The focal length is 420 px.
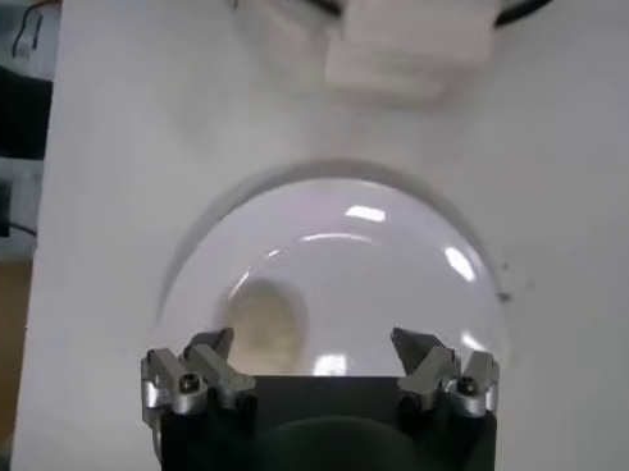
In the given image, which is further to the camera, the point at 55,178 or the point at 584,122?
the point at 584,122

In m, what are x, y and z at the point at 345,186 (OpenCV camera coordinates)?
(0.026, -0.042, 0.363)

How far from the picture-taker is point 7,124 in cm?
76.8

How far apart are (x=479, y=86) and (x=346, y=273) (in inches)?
8.85

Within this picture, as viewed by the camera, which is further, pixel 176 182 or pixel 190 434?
pixel 176 182

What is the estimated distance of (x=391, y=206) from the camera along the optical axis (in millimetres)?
371

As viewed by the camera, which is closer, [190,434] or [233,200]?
[190,434]

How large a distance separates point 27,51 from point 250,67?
0.776m

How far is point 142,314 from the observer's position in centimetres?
36.5

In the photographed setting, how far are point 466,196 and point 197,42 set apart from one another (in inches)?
11.53

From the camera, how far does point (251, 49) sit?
394 millimetres

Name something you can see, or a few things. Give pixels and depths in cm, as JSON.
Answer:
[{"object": "plate", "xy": [393, 270], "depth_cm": 38.6}]

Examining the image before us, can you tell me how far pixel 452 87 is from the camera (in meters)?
0.411

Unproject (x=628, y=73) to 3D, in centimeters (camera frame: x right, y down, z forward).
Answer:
(31.3, -16.2, 43.3)

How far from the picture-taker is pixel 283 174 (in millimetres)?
387

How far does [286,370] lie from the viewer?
37.0 centimetres

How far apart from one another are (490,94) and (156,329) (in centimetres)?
38.4

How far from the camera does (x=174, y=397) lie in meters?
0.138
